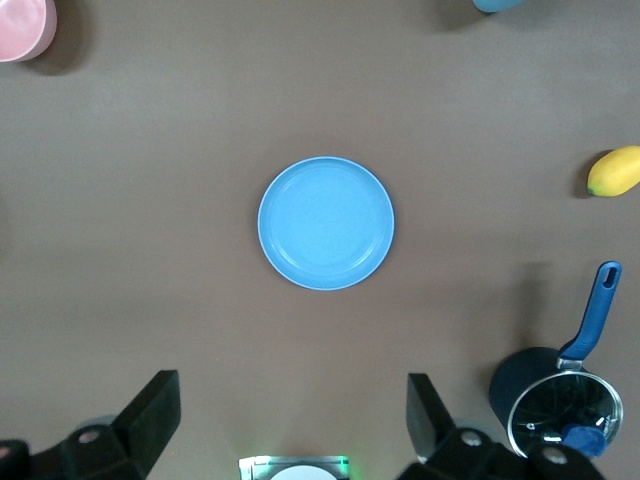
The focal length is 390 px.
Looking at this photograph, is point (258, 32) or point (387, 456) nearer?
point (258, 32)

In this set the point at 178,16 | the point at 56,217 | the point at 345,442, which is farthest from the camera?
the point at 345,442

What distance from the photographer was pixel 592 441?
0.545 meters

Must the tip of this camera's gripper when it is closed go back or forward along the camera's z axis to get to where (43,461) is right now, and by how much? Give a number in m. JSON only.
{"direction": "back", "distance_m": 0.061}

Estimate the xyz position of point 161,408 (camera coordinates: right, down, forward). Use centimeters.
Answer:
(-5.6, 5.8, 13.3)

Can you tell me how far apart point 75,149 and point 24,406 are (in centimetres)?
45.3

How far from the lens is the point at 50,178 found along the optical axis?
0.569 m

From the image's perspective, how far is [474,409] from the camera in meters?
0.666

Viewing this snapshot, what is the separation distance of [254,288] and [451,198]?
33.3 centimetres

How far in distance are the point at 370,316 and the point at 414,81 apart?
14.15 inches

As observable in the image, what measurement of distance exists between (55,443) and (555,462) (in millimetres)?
838

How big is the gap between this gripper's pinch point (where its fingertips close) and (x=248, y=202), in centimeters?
44.4

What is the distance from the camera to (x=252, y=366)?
641mm

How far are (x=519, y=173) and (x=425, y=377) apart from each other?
0.526 meters

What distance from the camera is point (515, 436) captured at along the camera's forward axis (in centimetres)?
56.8

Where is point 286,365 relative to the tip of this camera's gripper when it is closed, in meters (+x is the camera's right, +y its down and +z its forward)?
(-0.049, 0.146, 0.477)

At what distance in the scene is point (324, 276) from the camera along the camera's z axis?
0.596m

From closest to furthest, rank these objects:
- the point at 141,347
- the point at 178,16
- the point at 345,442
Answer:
the point at 178,16, the point at 141,347, the point at 345,442

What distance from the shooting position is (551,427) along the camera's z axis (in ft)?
1.881

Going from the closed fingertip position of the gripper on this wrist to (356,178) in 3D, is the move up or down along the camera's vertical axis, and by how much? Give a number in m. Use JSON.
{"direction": "up", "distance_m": 0.152}

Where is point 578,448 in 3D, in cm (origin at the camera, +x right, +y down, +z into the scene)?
(36.7, 29.7, 54.9)

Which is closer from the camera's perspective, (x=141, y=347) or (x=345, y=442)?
(x=141, y=347)

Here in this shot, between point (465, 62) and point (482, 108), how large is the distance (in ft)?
0.224

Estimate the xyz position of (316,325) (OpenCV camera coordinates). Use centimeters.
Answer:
(-1.0, 13.6, 62.6)

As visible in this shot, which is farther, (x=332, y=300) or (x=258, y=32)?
(x=332, y=300)

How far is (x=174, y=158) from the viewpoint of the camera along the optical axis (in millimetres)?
564

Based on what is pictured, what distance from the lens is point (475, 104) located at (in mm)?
551
